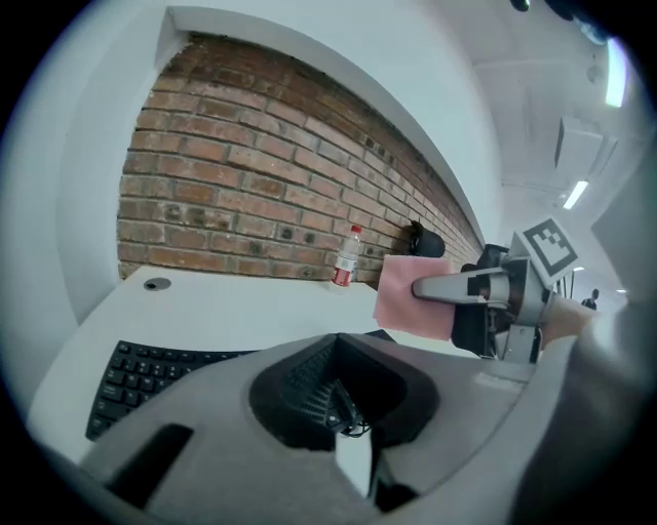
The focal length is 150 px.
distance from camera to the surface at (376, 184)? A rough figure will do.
About 58 centimetres.
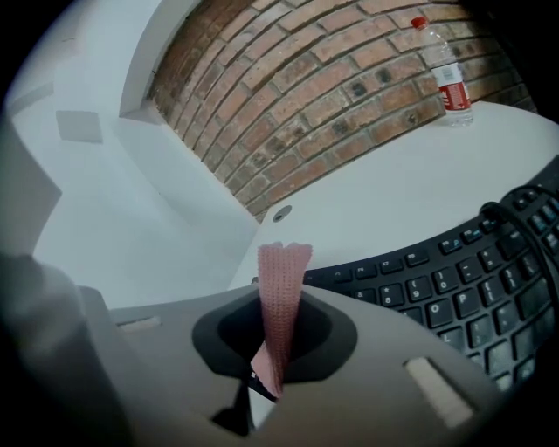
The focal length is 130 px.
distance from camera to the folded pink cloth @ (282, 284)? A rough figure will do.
About 7 centimetres.
